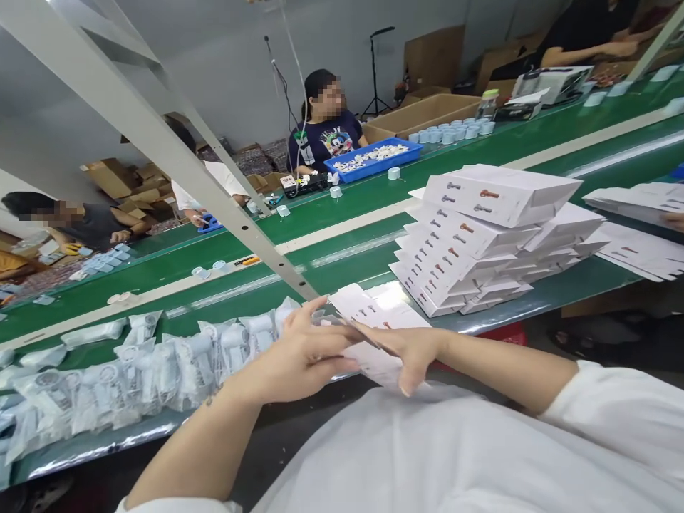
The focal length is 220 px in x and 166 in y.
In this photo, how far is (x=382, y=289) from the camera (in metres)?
0.73

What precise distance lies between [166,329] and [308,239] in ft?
2.47

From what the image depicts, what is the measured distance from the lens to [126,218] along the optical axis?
52.36 inches

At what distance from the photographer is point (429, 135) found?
1.36 meters

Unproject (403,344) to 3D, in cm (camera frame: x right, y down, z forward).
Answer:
(7.4, 14.9, 30.1)

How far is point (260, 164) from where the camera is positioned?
2.85 meters

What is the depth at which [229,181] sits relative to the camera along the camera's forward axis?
1190mm

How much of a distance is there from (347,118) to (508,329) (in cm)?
162.3

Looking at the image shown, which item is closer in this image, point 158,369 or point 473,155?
point 158,369

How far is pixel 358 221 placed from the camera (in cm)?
91.3

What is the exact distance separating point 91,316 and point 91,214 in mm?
916

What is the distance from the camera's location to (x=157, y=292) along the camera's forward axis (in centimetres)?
88.6

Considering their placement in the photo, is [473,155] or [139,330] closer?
[139,330]

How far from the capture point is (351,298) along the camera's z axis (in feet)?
2.35

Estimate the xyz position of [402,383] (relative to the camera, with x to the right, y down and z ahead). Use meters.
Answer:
(0.059, 0.174, 0.243)

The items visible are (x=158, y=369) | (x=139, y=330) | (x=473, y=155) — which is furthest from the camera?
(x=473, y=155)

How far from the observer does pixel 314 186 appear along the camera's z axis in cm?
118.7

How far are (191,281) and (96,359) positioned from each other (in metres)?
0.62

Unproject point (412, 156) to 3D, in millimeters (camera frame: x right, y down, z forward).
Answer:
(343, -680, 1230)

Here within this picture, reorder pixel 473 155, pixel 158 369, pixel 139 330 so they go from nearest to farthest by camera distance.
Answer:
pixel 158 369 → pixel 139 330 → pixel 473 155

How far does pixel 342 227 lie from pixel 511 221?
0.62 m

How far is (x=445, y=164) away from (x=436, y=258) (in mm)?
1188
